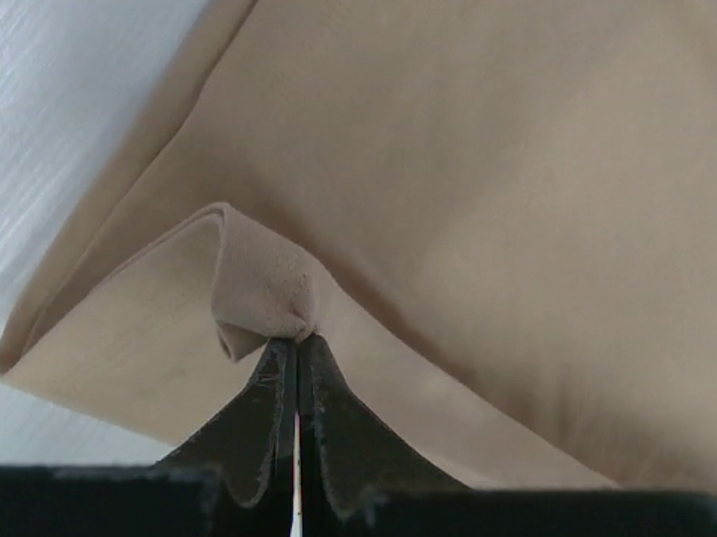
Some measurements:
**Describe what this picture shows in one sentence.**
A dark gripper pinches a folded part of a tan cloth lying on a pale surface.

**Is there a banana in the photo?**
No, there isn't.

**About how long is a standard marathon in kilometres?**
A standard marathon is about 42.2 kilometres long.

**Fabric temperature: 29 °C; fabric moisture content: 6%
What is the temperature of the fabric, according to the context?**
29 °C

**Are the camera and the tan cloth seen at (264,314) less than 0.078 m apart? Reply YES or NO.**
NO.

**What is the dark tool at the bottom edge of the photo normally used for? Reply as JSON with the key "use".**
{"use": "gripping and holding objects"}

